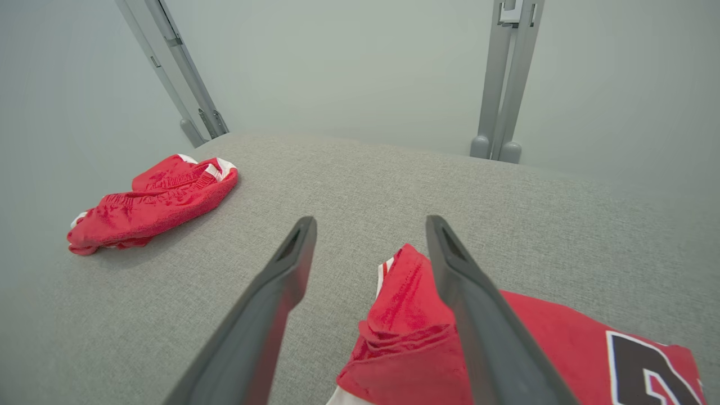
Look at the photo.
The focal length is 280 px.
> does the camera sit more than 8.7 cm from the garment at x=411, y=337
yes
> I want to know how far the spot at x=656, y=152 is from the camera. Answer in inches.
Close to 19.6 in.
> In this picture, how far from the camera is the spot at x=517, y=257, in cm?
25.0 cm or so.
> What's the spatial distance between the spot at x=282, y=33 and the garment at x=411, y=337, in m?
That's roughly 0.831 m.
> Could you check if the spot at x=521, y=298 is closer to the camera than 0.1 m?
no
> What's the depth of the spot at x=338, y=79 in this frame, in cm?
Estimated at 75.7 cm.
